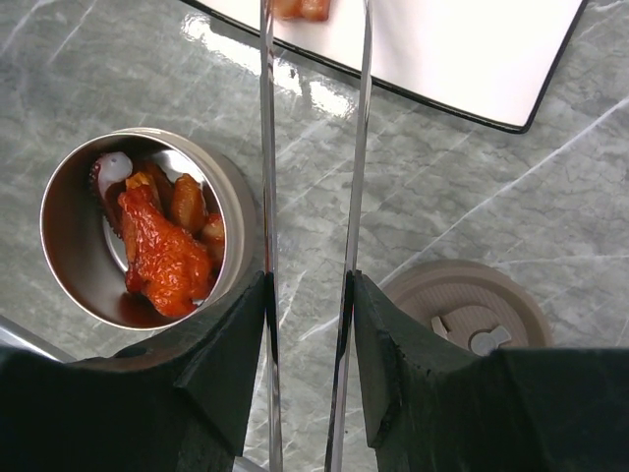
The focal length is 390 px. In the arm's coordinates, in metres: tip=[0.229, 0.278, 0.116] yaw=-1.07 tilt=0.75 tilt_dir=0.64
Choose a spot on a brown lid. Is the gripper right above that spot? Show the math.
Brown lid: pixel (468, 302)
Where the gripper would land: (336, 241)
Offset right in the picture ≈ 0.083 m
Offset up in the picture ≈ -0.034 m
Picture right, in the arm's axes = (cos(yaw), sin(yaw)) = (cos(-1.07), sin(-1.07)) = (0.480, -0.877)
Picture up, in the arm's axes = (-sin(yaw), cos(yaw)) = (0.877, 0.480)
Move = offset right × picture right + offset up × picture up = 0.083 × (0.480, -0.877) + (-0.034) × (0.877, 0.480) = (0.010, -0.089) m
New position = tip + move = (0.229, 0.278) + (0.010, -0.089) = (0.239, 0.189) m
Length of the move = √(0.010² + (-0.089)²) = 0.090 m
Lined up (within 0.02 m)? 0.090 ≥ 0.02, so no
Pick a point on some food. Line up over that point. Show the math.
Food: pixel (155, 215)
Where the gripper would land: (336, 241)
Offset right in the picture ≈ -0.088 m
Offset up in the picture ≈ 0.021 m
Picture right, in the arm's axes = (cos(yaw), sin(yaw)) = (cos(-1.07), sin(-1.07)) = (0.480, -0.877)
Picture up, in the arm's axes = (-sin(yaw), cos(yaw)) = (0.877, 0.480)
Move = offset right × picture right + offset up × picture up = -0.088 × (0.480, -0.877) + 0.021 × (0.877, 0.480) = (-0.024, 0.087) m
New position = tip + move = (0.229, 0.278) + (-0.024, 0.087) = (0.205, 0.365) m
Length of the move = √((-0.024)² + 0.087²) = 0.090 m
Lined up before the move (within 0.02 m)? 0.090 ≥ 0.02, so no
